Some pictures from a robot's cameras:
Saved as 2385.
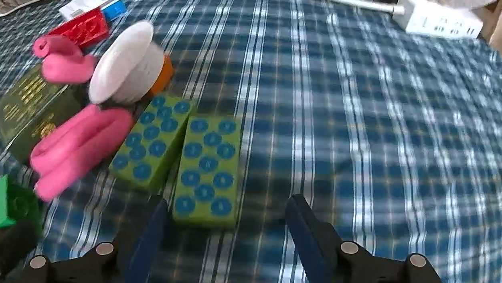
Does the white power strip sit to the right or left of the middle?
right
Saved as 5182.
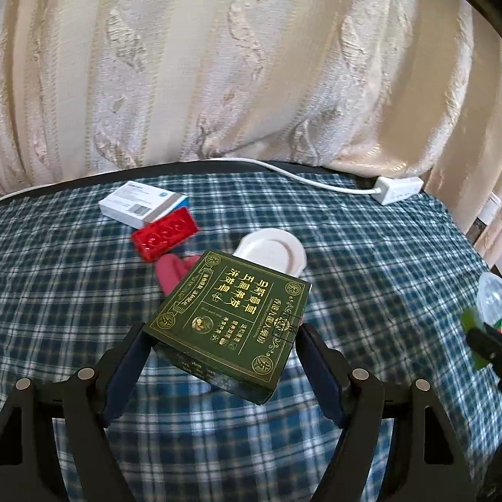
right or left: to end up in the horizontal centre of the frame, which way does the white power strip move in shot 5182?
left
